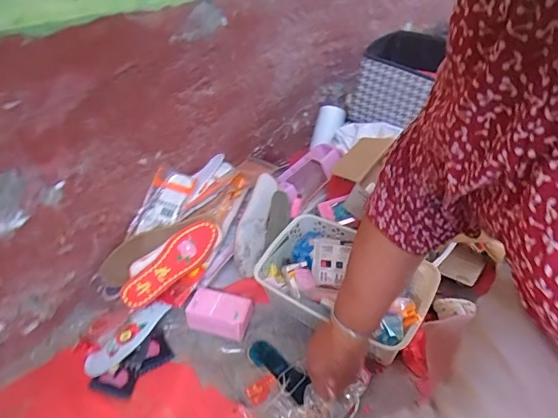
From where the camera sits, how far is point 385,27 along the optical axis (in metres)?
1.481

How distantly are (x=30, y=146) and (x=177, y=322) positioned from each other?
0.394 metres

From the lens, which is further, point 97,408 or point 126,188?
point 126,188

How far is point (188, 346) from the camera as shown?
0.749m

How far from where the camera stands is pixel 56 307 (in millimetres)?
750

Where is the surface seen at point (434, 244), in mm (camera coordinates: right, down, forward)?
(164, 37, 441)

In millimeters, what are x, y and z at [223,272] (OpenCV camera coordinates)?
(-115, 130, 847)

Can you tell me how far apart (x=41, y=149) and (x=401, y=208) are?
539 millimetres

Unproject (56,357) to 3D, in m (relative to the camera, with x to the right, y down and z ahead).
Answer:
(-0.396, 0.265, 0.724)

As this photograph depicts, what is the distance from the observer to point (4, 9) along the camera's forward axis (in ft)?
1.791

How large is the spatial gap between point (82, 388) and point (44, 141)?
15.83 inches

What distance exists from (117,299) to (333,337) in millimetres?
441

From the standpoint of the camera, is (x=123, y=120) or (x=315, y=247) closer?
(x=123, y=120)

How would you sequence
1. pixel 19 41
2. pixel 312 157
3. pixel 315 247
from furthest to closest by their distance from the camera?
pixel 312 157 > pixel 315 247 > pixel 19 41

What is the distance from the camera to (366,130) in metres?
1.049

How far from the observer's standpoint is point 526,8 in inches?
7.35

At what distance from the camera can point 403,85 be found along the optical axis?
41.21 inches

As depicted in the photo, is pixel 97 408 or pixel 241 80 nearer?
pixel 97 408

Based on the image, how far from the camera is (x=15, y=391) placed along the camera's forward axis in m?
0.673

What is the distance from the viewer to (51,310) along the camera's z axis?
743 millimetres

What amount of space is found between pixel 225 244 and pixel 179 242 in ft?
0.349

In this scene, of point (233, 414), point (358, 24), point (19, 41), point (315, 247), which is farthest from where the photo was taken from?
point (358, 24)
